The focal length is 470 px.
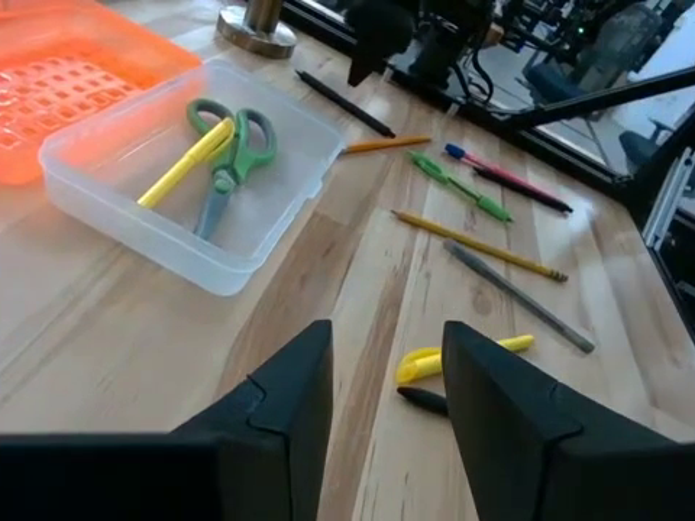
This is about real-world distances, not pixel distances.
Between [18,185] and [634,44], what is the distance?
427.9cm

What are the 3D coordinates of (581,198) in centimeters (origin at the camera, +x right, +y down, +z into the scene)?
(33.2, -8.7, 66.0)

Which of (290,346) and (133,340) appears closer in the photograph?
(290,346)

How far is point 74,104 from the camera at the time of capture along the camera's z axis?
1.116 feet

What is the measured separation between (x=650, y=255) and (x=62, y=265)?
0.660 m

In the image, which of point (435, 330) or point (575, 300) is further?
point (575, 300)

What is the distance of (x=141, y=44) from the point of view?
1.353 ft

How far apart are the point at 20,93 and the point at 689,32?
16.023 ft

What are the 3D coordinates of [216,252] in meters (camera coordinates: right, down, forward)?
(-0.070, -0.004, 0.250)

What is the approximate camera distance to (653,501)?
0.142 feet

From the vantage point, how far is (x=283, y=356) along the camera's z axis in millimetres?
85

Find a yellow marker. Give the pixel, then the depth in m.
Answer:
(183, 162), 0.317 m

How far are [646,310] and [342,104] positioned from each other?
1.314 ft

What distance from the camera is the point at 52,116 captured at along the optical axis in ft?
1.059

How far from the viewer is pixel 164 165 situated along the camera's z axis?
335 millimetres

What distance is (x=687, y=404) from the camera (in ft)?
1.276

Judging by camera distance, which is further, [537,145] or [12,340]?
[537,145]

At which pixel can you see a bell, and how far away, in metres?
(255, 22), 0.561 metres

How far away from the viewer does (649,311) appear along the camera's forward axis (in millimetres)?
487
